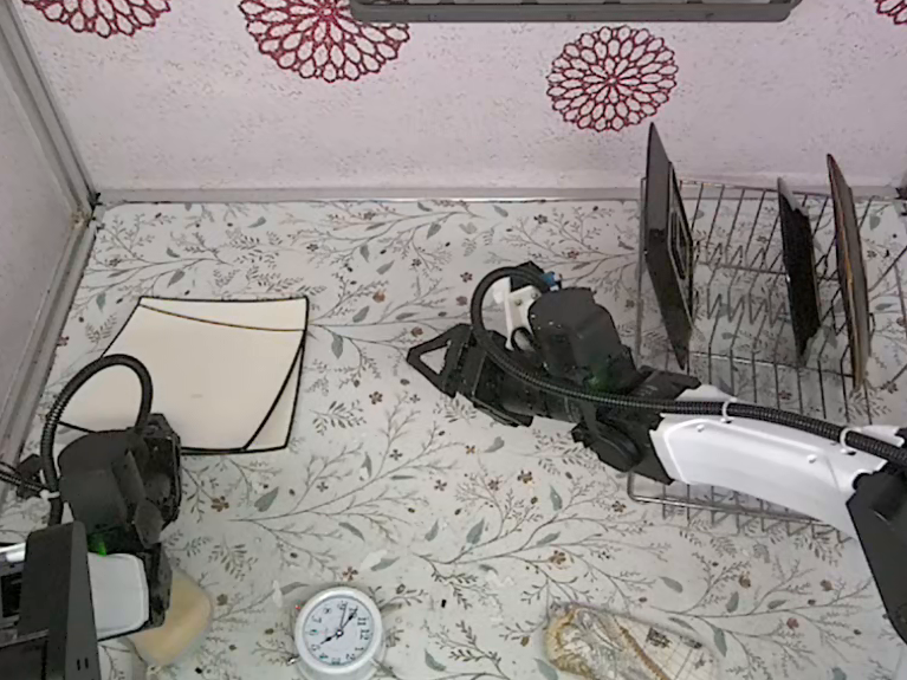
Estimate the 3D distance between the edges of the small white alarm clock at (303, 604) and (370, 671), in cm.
8.9
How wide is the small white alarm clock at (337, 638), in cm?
8.6
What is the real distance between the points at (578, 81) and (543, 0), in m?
0.217
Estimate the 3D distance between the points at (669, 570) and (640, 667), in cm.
12.2
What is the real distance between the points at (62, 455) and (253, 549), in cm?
25.4
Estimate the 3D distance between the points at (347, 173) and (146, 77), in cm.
29.5
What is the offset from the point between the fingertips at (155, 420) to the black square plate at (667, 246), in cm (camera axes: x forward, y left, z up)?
-1.6, -54.2, 18.5
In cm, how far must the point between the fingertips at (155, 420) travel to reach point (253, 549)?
17.2
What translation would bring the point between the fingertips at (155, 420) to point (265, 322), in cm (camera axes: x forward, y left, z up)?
13.8, -8.6, 9.8
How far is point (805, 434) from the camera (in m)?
0.567
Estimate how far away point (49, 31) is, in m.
1.064
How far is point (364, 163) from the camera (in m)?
1.240
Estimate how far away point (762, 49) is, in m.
1.110
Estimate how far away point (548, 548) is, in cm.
91.8
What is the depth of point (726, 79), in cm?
114.9
